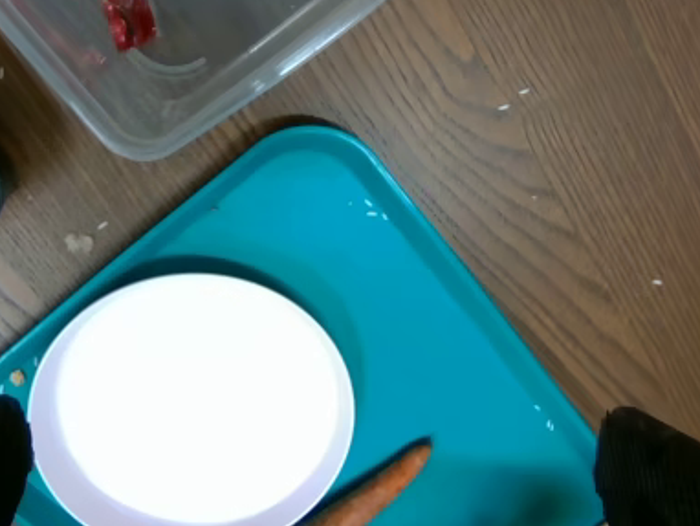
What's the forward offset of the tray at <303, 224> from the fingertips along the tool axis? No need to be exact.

The tray at <303, 224> is 24 cm ahead.

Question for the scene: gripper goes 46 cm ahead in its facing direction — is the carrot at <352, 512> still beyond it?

Nope.

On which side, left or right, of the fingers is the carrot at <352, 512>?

right

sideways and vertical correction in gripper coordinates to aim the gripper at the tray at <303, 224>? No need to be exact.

The gripper should go 1 cm left and 8 cm down.

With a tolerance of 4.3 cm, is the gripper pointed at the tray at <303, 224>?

Nope.

